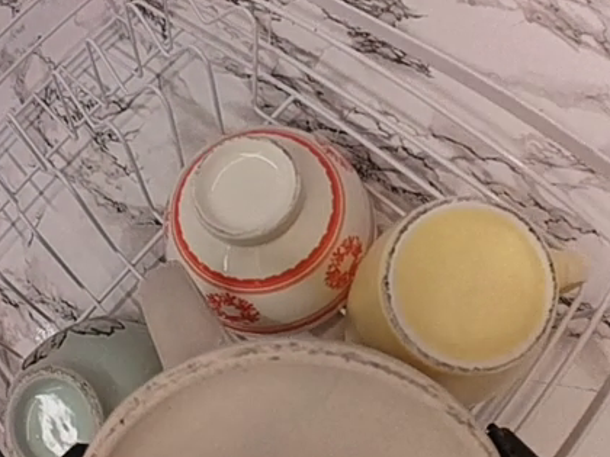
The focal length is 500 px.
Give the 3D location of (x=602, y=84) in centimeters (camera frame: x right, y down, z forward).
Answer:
(21.5, -10.1, 30.7)

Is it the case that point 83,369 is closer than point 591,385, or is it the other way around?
point 83,369

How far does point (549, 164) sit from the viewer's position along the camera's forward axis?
11.45 inches

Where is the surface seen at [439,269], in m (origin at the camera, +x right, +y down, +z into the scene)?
(0.040, 0.012, 0.145)

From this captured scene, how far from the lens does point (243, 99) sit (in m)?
0.331

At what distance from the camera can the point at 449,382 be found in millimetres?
139

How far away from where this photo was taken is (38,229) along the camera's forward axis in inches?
12.39

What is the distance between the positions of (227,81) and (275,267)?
17.8cm

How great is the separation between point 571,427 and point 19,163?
16.21 inches

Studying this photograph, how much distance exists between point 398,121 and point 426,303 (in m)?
0.195

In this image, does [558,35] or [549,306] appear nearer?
[549,306]

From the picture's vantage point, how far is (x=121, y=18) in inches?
14.79

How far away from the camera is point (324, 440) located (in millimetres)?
69

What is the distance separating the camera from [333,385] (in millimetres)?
72

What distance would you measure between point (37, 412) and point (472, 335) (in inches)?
6.97

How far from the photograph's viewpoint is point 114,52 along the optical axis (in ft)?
1.193

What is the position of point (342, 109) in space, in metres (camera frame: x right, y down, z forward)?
(0.024, -0.077, 0.320)

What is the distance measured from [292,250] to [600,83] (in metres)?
0.263

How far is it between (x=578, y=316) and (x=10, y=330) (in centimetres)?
35.6

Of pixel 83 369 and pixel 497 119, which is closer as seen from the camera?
pixel 83 369

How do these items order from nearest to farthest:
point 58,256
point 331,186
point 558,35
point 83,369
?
point 83,369 → point 331,186 → point 58,256 → point 558,35

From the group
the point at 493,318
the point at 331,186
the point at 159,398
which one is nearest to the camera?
the point at 159,398

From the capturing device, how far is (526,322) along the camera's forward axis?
0.136 metres
